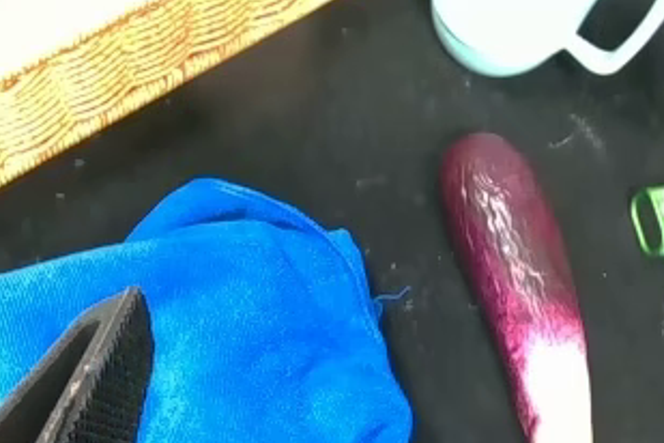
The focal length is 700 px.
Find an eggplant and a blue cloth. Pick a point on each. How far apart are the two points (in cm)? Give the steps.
Eggplant: pixel (501, 222), depth ≈ 28.8 cm
Blue cloth: pixel (276, 418), depth ≈ 24.5 cm
Difference across the image ≈ 11.6 cm
Depth difference = 28.8 − 24.5 = 4.3 cm
Straight-line distance = √(difference across the image² + depth difference²) = √(11.6² + 4.3²) = 12.4 cm
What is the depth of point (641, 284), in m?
0.328
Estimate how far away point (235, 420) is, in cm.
24.2
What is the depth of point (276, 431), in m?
0.243
